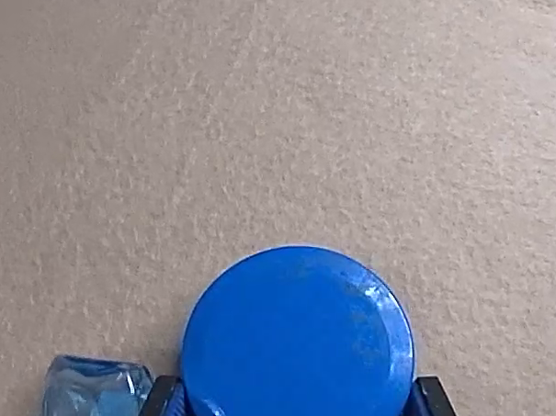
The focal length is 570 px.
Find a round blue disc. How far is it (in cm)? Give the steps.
Location: (300, 347)
Edges: (181, 360), (414, 360)
Size in the image = 414 - 181 = 233 px
True size ≈ 4.9 cm
Distance = focal length × true size / size in the image = 570 × 4.9 / 233 = 12.0 cm
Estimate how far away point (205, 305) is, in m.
0.119
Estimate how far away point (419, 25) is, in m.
0.169
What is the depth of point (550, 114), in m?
0.157
